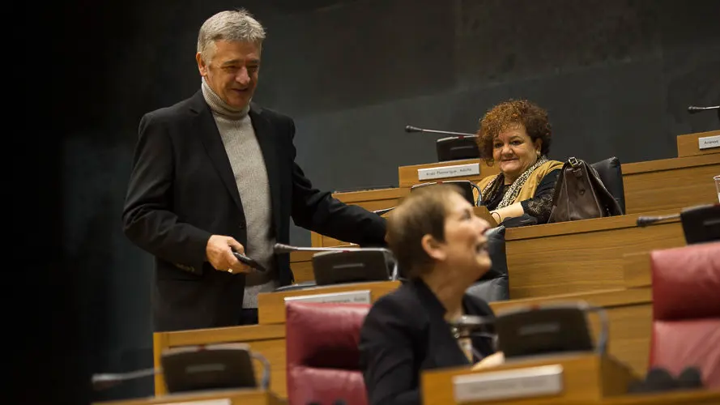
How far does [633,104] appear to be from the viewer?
9.52 meters

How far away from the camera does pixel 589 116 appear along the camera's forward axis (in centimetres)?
969

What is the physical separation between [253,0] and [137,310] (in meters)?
1.80

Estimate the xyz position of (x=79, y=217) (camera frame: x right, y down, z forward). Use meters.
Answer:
(-1.32, 0.07, 9.98)

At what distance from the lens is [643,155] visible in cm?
945

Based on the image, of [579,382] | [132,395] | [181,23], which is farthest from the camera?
[181,23]

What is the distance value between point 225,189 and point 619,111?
5057 millimetres

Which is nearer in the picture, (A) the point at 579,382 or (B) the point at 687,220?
(A) the point at 579,382

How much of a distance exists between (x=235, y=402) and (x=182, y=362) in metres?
0.26

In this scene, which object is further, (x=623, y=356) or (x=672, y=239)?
(x=672, y=239)

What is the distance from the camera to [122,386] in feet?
30.4

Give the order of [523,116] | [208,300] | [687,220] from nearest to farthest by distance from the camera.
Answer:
1. [687,220]
2. [208,300]
3. [523,116]

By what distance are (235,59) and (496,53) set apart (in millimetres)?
5400

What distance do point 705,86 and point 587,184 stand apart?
351 centimetres

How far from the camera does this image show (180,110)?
486 cm

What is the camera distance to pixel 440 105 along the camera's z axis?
33.7 ft

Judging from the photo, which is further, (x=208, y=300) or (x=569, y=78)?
(x=569, y=78)

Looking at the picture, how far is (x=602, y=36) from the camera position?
9.70 m

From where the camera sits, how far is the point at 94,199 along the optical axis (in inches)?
401

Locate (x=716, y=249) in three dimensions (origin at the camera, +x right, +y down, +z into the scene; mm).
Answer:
(577, 77, 3441)

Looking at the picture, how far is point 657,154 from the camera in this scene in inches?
370

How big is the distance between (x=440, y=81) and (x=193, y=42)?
1.42 meters

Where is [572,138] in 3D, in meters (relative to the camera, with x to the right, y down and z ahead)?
(0.97, -0.29, 9.76)
